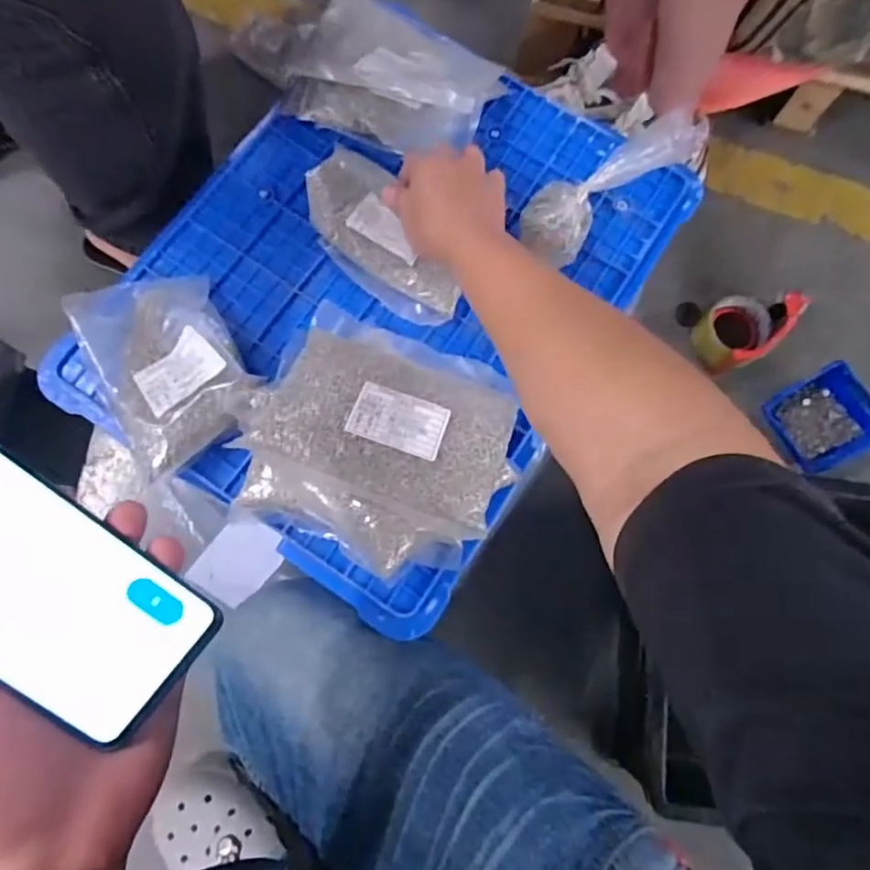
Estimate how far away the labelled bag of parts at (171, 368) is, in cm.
51.2
